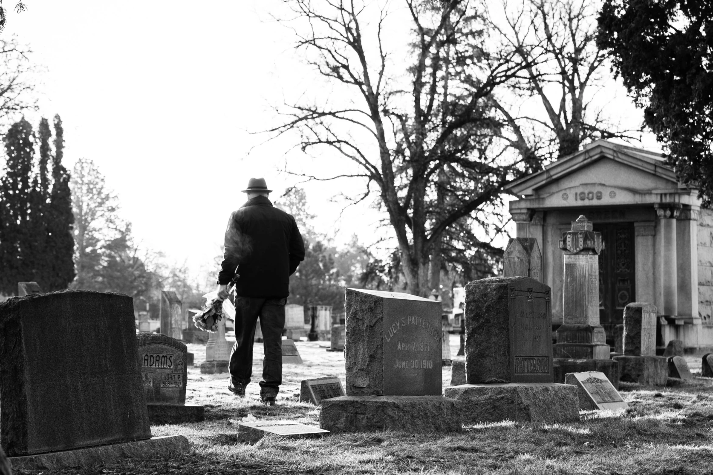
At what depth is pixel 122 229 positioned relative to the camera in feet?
206

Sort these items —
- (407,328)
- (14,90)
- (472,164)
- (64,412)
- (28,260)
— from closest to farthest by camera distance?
(64,412)
(407,328)
(472,164)
(14,90)
(28,260)

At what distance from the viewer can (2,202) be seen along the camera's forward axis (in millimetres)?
49502

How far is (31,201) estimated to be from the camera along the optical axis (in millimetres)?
49434

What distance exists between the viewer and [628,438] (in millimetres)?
7301

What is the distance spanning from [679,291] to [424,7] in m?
15.8

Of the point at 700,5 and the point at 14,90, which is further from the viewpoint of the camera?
the point at 14,90

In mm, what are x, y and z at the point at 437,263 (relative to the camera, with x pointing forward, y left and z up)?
(30857, -2464, -782)

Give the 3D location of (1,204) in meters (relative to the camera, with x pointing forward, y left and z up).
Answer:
(49.44, 16.95, 1.62)

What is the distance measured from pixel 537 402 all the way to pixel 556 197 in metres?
16.4

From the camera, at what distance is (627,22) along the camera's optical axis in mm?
16291

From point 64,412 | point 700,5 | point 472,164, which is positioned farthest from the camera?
point 472,164

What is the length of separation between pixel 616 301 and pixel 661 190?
2.88m

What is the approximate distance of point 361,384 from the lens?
7.96m

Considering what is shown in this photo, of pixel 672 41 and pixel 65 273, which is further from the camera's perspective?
pixel 65 273

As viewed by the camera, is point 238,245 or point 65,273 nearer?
point 238,245

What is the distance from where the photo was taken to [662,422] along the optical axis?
843 centimetres

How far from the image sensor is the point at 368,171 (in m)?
28.1

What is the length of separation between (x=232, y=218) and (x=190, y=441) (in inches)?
124

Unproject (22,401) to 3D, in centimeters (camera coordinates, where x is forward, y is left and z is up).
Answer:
(567, 182, -89)

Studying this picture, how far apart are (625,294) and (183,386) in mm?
17233

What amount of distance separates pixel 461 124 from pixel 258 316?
18.1 meters

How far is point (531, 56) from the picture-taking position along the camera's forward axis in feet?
90.5
